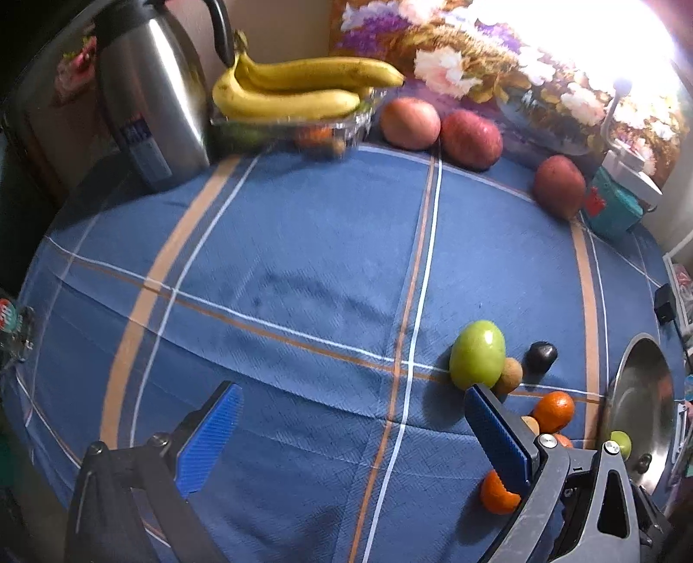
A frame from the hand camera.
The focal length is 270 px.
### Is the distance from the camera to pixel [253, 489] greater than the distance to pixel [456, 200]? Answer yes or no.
No.

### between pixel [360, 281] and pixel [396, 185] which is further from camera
Pixel [396, 185].

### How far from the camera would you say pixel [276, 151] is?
Roughly 10.3 inches.

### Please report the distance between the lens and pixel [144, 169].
Roughly 8.1 inches.

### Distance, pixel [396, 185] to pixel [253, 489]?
Roughly 11.4 inches.

